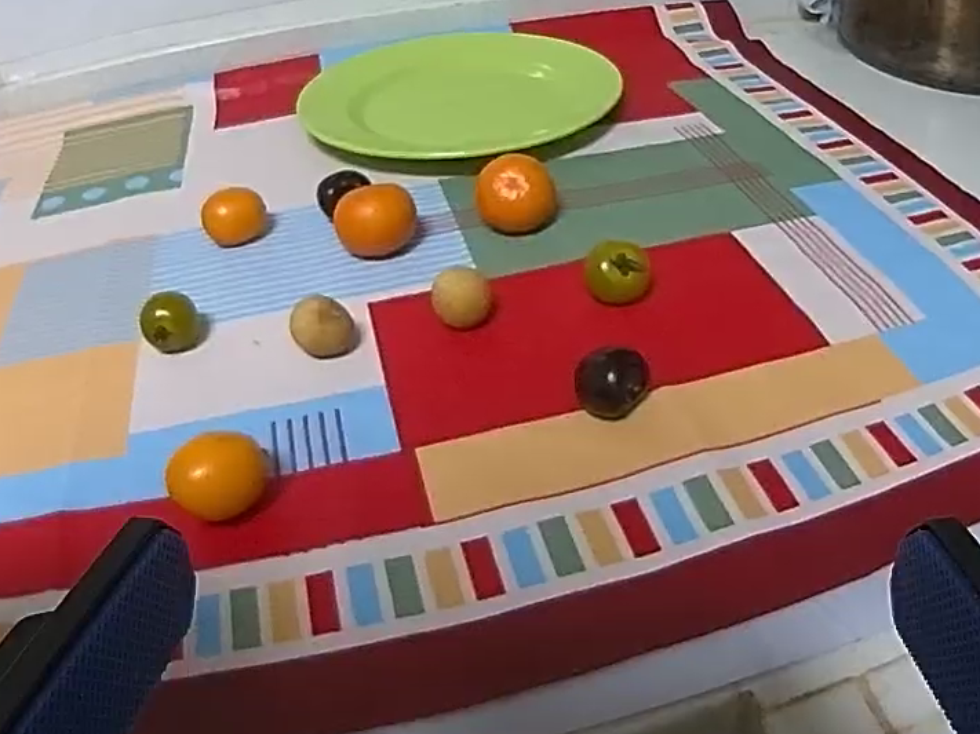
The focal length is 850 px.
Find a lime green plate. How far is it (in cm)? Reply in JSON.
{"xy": [458, 95], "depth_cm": 59.1}
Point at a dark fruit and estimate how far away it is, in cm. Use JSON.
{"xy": [611, 376], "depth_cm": 31.8}
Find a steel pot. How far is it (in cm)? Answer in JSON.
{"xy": [917, 15], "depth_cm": 59.3}
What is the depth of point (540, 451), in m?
0.312
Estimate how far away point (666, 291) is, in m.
0.395
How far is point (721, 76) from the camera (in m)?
0.629
